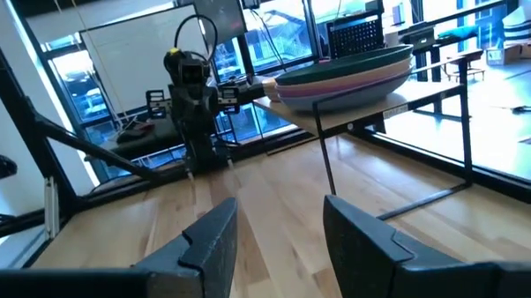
hand-frame displacement to the sage green plate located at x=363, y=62: Right by 116 mm, up by 46 mm, forward by 252 mm
